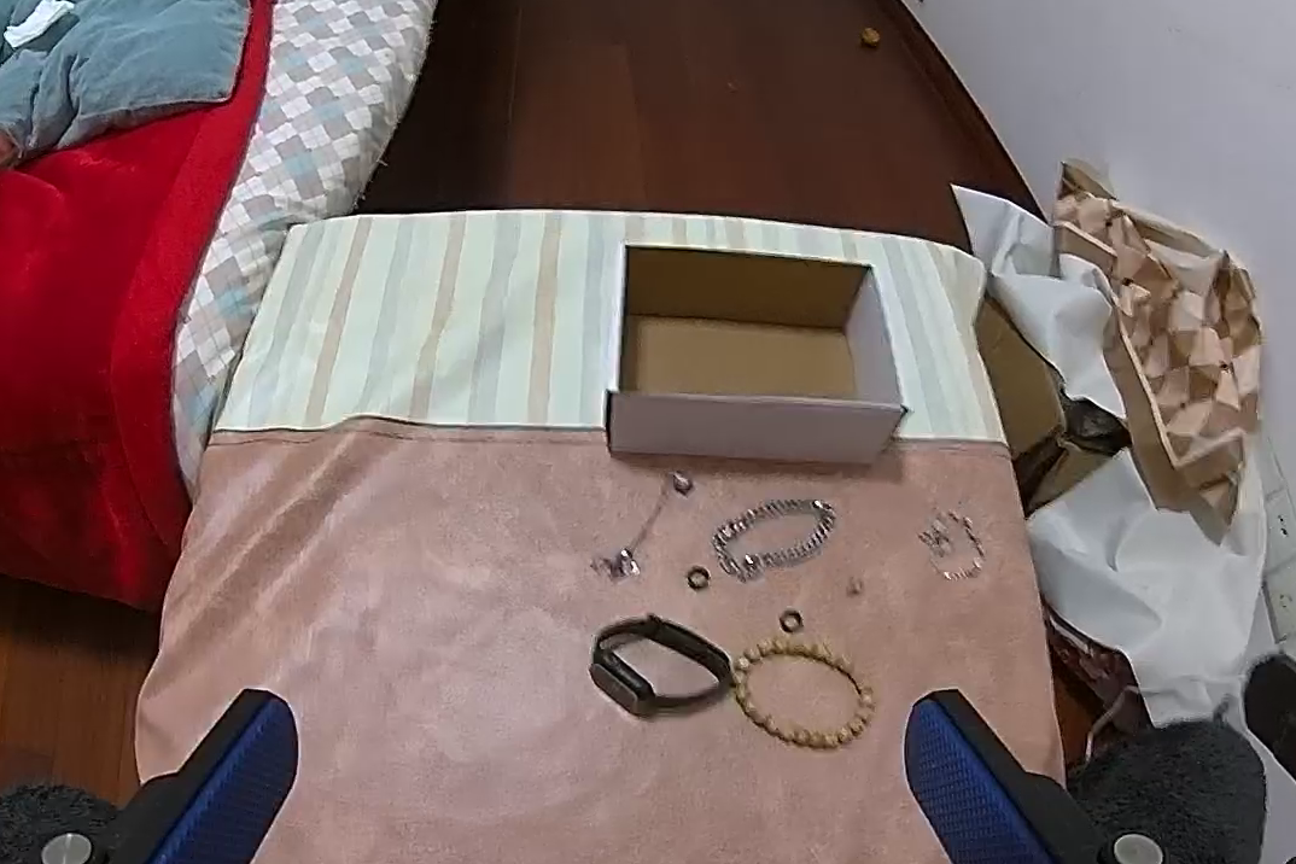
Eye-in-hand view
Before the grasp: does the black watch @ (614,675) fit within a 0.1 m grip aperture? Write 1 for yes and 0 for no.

1

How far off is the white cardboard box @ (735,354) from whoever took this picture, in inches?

Approximately 19.8 in.

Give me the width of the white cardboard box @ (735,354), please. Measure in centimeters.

Approximately 19.2 cm.

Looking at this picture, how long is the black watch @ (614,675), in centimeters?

Approximately 7.5 cm.

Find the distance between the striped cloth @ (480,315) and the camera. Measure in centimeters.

Approximately 51.3 cm.

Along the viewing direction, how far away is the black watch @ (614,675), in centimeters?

Approximately 39.7 cm.

